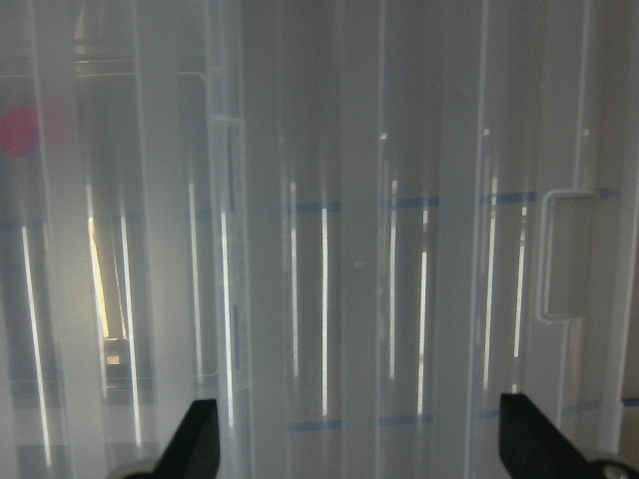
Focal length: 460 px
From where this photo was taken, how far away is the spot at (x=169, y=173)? 0.360 m
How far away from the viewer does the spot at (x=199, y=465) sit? 0.123 m
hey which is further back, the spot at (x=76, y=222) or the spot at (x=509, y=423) The spot at (x=76, y=222)
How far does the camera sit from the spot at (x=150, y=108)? 0.353 m
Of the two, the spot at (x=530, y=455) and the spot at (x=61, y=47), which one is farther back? The spot at (x=61, y=47)
